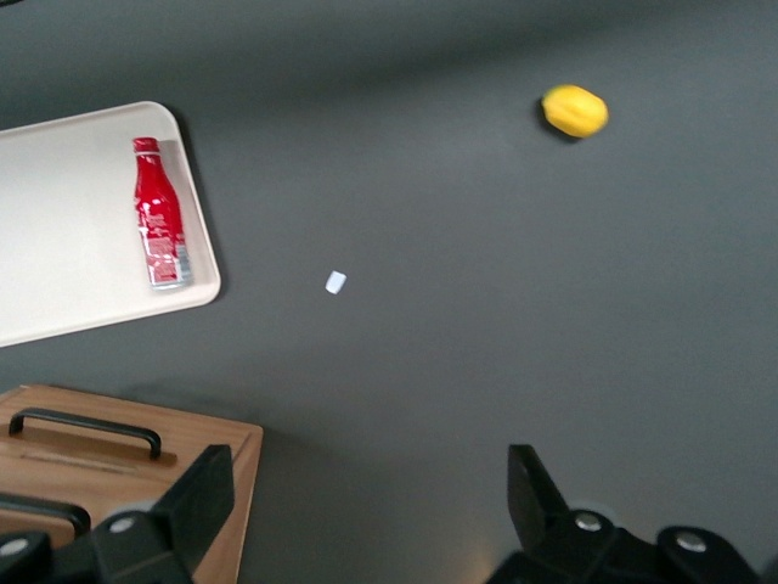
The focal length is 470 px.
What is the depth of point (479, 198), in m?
0.637
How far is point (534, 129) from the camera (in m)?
0.625
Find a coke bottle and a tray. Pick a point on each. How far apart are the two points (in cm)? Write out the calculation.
Coke bottle: pixel (161, 224), depth ≈ 58.6 cm
Tray: pixel (74, 264), depth ≈ 62.5 cm
Offset in the image plane ≈ 14.5 cm
Depth offset = 62.5 - 58.6 = 3.9 cm
Straight-line distance = sqrt(offset in the image plane^2 + depth offset^2) = sqrt(14.5^2 + 3.9^2) = 15.0 cm
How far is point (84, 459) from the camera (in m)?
0.512
